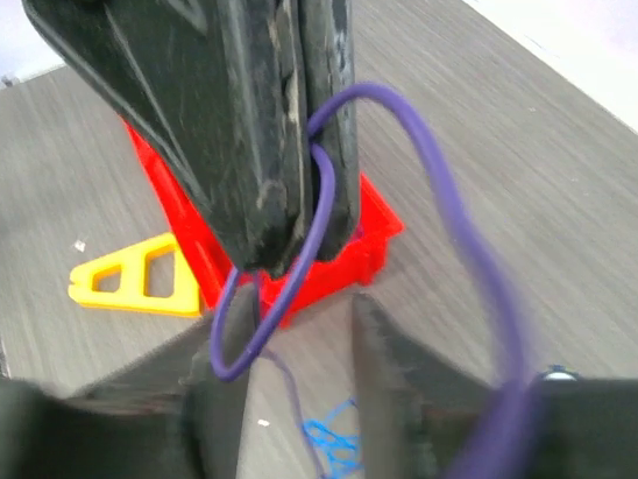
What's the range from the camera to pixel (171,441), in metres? 0.061 metres
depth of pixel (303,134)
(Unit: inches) 3.0 inches
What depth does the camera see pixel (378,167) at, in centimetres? 56.9 centimetres
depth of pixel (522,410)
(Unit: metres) 0.040 metres
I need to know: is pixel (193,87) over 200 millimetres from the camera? no
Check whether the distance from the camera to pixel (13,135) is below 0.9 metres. yes
